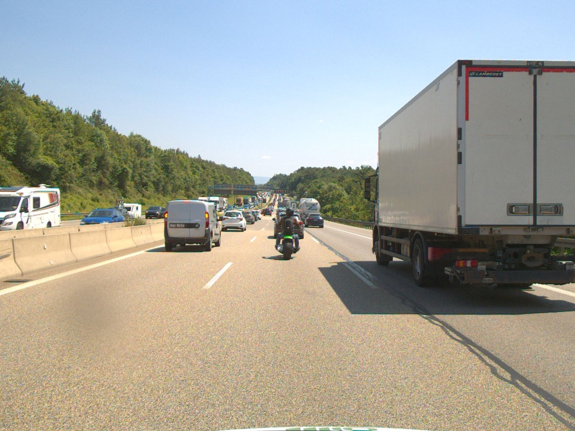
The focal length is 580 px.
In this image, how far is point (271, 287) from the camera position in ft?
39.5

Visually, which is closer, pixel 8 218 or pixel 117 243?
pixel 117 243

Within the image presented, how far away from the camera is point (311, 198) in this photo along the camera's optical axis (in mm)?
78008

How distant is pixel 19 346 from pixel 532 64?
26.8 ft

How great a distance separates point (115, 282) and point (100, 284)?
485mm

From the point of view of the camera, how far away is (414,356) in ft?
20.8

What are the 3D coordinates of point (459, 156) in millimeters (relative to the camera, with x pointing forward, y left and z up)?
(9545, -2842, 940)

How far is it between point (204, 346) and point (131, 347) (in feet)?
2.69

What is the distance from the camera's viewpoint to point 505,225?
897cm

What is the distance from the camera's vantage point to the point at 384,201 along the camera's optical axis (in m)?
16.4

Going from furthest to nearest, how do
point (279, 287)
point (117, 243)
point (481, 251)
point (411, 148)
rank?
point (117, 243), point (411, 148), point (279, 287), point (481, 251)

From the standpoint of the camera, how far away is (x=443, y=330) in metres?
7.65

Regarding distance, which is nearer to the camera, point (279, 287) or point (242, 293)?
point (242, 293)

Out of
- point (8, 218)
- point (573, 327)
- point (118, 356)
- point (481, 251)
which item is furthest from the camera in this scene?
point (8, 218)

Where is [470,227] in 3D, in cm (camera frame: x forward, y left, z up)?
(900, -286, -18)

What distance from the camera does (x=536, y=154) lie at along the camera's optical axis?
355 inches

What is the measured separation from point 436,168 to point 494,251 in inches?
88.6

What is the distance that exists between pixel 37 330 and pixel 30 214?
27220 millimetres

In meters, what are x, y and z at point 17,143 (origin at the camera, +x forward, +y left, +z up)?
(78.48, 36.07, 9.14)

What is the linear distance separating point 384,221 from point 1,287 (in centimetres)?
972

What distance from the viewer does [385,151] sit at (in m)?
16.1

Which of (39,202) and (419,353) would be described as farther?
(39,202)

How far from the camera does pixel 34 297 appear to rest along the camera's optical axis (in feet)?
34.5
